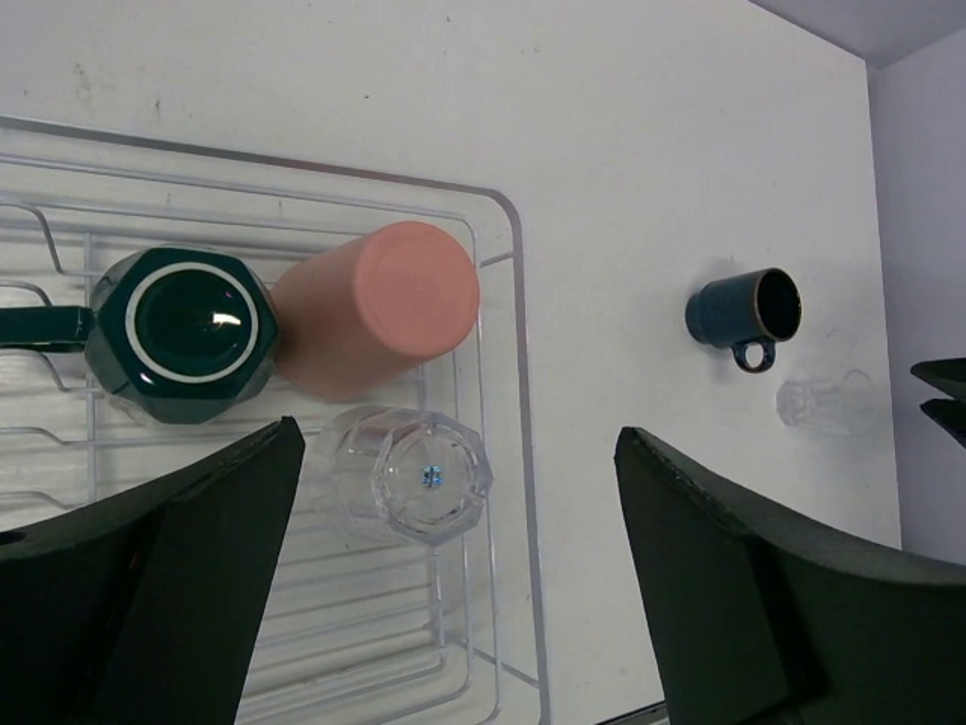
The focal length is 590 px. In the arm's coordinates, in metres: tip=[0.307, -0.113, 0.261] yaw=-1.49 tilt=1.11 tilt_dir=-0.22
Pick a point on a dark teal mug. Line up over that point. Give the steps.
Dark teal mug: at (175, 333)
Where the gripper would land: (268, 442)
Error right in the image ~ -0.061 m
Error up in the image ~ 0.038 m
Image right, in the arm's axes = (cos(yaw), sin(yaw)) = (cos(-1.49), sin(-1.49)) = (0.081, -0.997)
Image up, in the arm's axes = (-sin(yaw), cos(yaw)) = (0.997, 0.081)
Move = error right * image right + error up * image up = -0.061 * (0.081, -0.997) + 0.038 * (0.997, 0.081) = (0.033, 0.064) m
New position = tip + move = (0.307, -0.113) + (0.033, 0.064) = (0.340, -0.049) m
Distance to move = sqrt(0.033**2 + 0.064**2) = 0.072 m
Lined up already (within 0.02 m)? 0.072 >= 0.02, so no
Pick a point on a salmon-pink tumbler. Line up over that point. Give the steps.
Salmon-pink tumbler: at (370, 308)
Where the gripper would land: (268, 442)
Error right in the image ~ 0.009 m
Error up in the image ~ 0.053 m
Image right, in the arm's axes = (cos(yaw), sin(yaw)) = (cos(-1.49), sin(-1.49)) = (0.081, -0.997)
Image up, in the arm's axes = (-sin(yaw), cos(yaw)) = (0.997, 0.081)
Move = error right * image right + error up * image up = 0.009 * (0.081, -0.997) + 0.053 * (0.997, 0.081) = (0.054, -0.005) m
New position = tip + move = (0.307, -0.113) + (0.054, -0.005) = (0.361, -0.118) m
Distance to move = sqrt(0.054**2 + (-0.005)**2) = 0.054 m
Lined up already (within 0.02 m)? 0.054 >= 0.02, so no
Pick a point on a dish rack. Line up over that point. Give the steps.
Dish rack: at (378, 633)
Where the gripper would land: (268, 442)
Error right in the image ~ 0.077 m
Error up in the image ~ -0.124 m
Image right, in the arm's axes = (cos(yaw), sin(yaw)) = (cos(-1.49), sin(-1.49)) = (0.081, -0.997)
Image up, in the arm's axes = (-sin(yaw), cos(yaw)) = (0.997, 0.081)
Move = error right * image right + error up * image up = 0.077 * (0.081, -0.997) + (-0.124) * (0.997, 0.081) = (-0.117, -0.087) m
New position = tip + move = (0.307, -0.113) + (-0.117, -0.087) = (0.190, -0.200) m
Distance to move = sqrt((-0.117)**2 + (-0.087)**2) = 0.146 m
Lined up already (within 0.02 m)? 0.146 >= 0.02, so no
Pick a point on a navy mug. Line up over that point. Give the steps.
Navy mug: at (752, 308)
Where the gripper would land: (268, 442)
Error right in the image ~ 0.355 m
Error up in the image ~ 0.115 m
Image right, in the arm's axes = (cos(yaw), sin(yaw)) = (cos(-1.49), sin(-1.49)) = (0.081, -0.997)
Image up, in the arm's axes = (-sin(yaw), cos(yaw)) = (0.997, 0.081)
Move = error right * image right + error up * image up = 0.355 * (0.081, -0.997) + 0.115 * (0.997, 0.081) = (0.143, -0.345) m
New position = tip + move = (0.307, -0.113) + (0.143, -0.345) = (0.450, -0.458) m
Distance to move = sqrt(0.143**2 + (-0.345)**2) = 0.373 m
Lined up already (within 0.02 m)? 0.373 >= 0.02, so no
